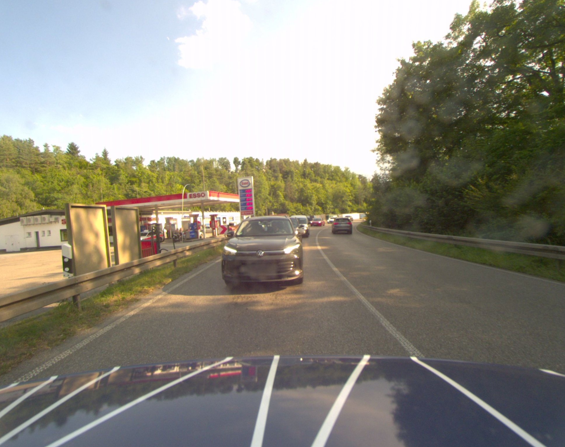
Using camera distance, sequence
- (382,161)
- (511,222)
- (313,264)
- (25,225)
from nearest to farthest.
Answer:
(313,264) < (511,222) < (25,225) < (382,161)

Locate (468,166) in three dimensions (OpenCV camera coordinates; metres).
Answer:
(10.64, -3.24, 15.47)

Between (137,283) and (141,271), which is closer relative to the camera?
(141,271)

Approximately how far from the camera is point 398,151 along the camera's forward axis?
2738cm

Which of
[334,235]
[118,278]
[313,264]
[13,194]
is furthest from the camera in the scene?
[13,194]

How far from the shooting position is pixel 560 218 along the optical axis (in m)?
9.19

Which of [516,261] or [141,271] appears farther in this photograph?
[516,261]

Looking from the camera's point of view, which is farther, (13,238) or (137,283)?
(13,238)

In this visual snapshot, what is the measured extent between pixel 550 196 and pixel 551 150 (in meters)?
6.07

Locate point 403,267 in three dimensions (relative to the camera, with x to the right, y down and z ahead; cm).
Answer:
(389, 141, 867)

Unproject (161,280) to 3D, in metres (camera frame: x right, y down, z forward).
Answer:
(-3.33, 1.56, 7.28)

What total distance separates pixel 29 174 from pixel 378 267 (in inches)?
4053

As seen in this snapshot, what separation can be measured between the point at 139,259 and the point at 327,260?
254 inches

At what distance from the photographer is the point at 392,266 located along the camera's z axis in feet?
28.8

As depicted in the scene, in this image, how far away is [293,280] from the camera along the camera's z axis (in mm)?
5467

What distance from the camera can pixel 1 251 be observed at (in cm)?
3333

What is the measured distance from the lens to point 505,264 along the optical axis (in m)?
7.63

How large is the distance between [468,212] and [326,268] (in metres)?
9.68

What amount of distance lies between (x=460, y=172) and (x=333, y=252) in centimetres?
946

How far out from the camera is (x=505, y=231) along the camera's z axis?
36.1 ft

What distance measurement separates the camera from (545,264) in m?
6.86

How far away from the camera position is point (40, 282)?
35.6ft

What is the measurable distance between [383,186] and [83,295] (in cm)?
3077
